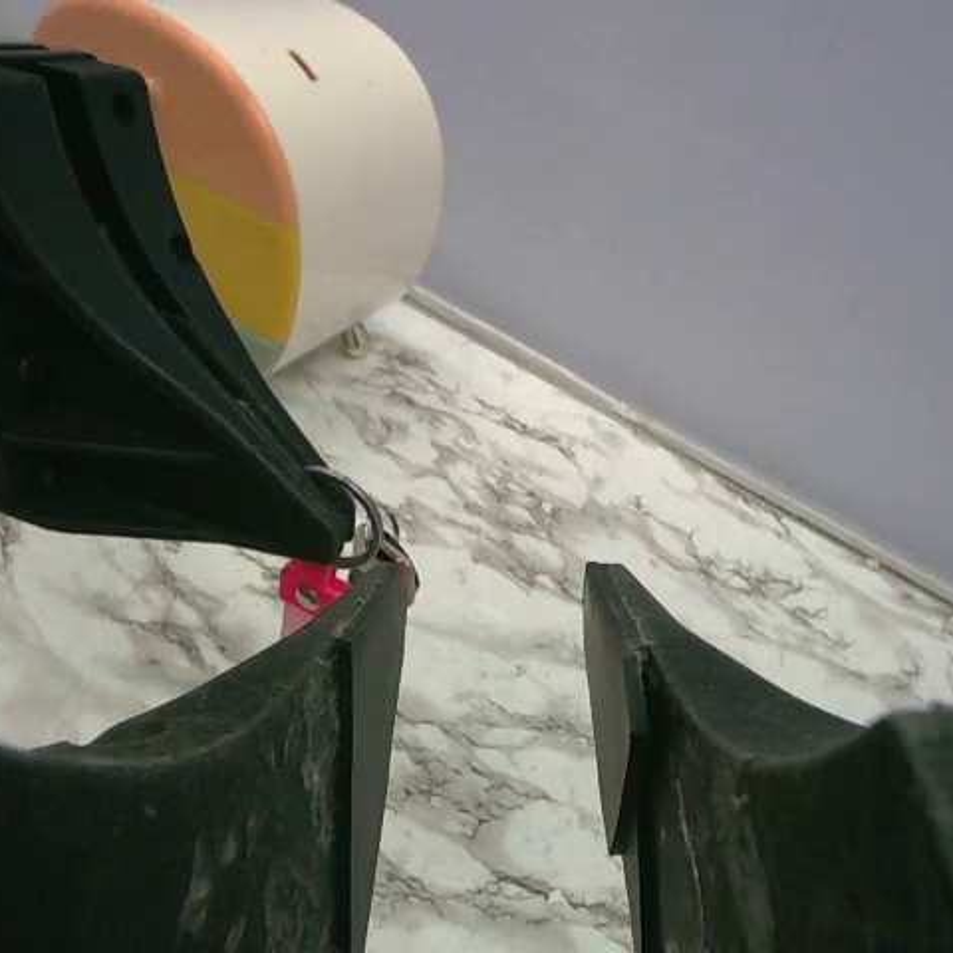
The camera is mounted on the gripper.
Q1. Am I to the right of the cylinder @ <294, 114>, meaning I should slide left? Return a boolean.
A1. True

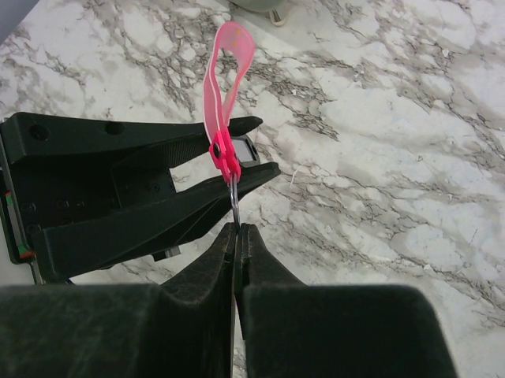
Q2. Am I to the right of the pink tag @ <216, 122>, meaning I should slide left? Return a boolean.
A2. True

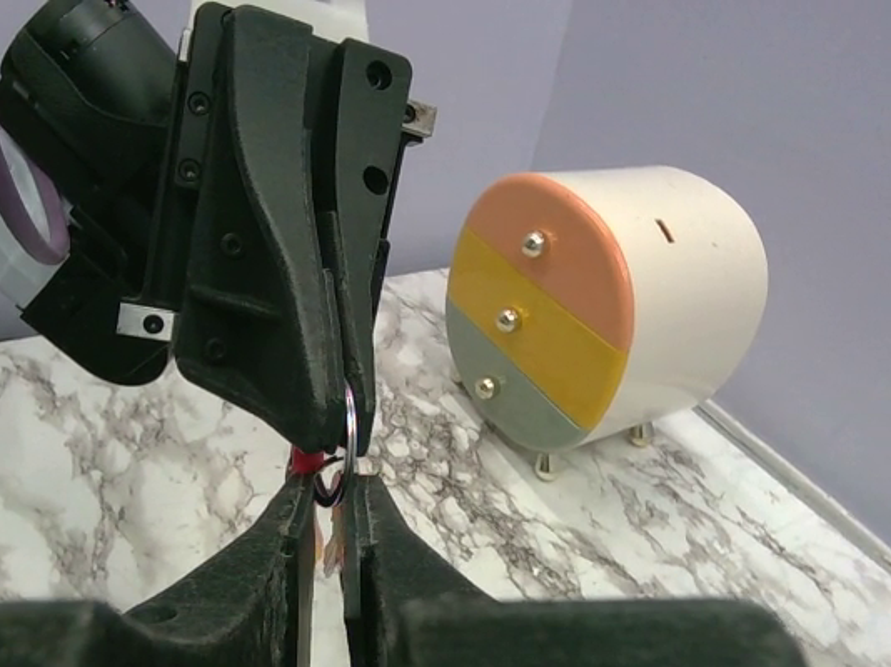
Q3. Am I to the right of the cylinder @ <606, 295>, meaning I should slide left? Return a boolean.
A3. False

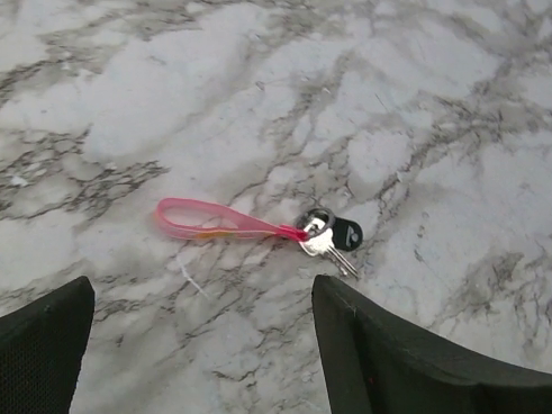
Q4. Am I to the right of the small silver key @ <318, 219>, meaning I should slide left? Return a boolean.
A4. False

